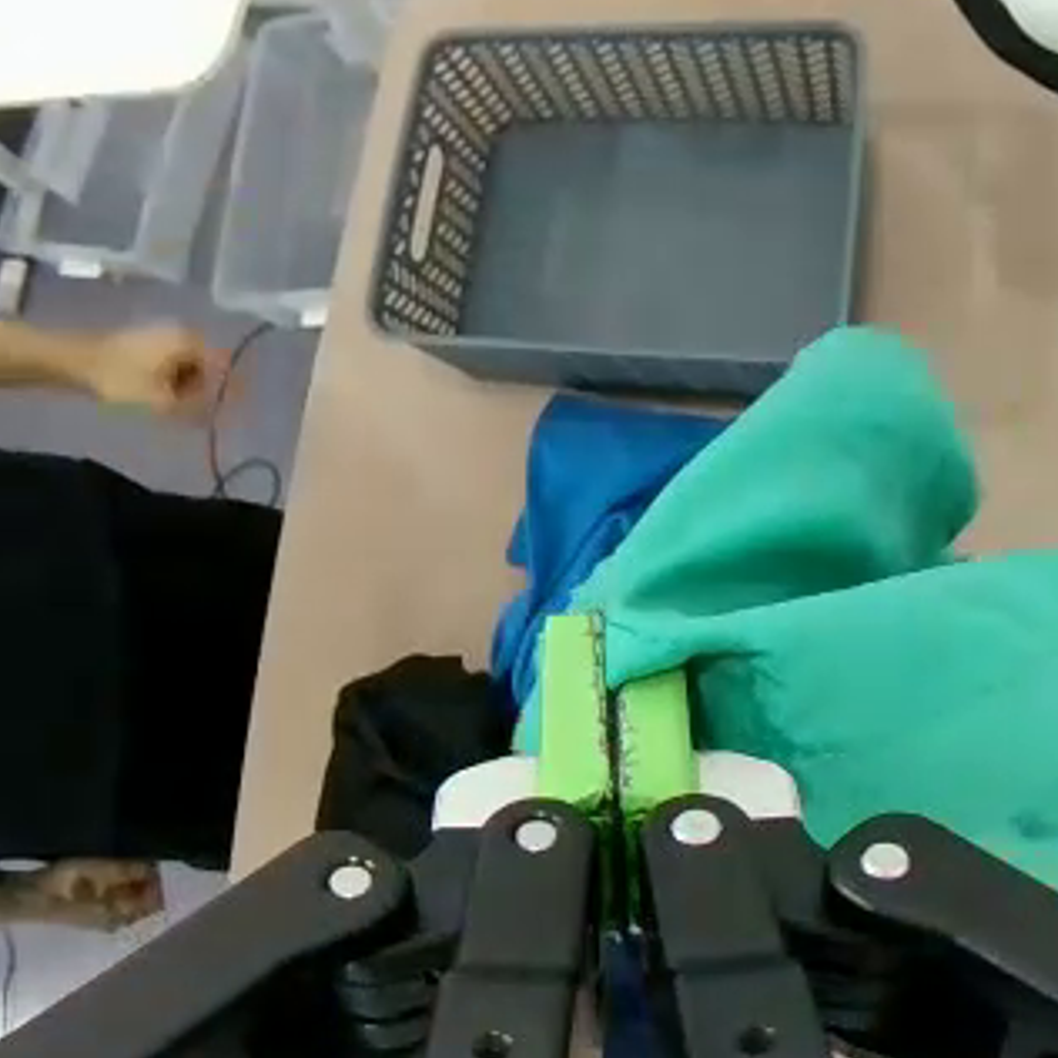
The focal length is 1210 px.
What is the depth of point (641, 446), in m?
0.752
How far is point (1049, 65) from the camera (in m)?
0.544
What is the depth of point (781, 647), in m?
0.137
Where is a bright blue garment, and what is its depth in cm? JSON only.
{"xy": [600, 457], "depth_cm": 74.6}
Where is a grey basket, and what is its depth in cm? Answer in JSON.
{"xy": [624, 205], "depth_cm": 87.0}
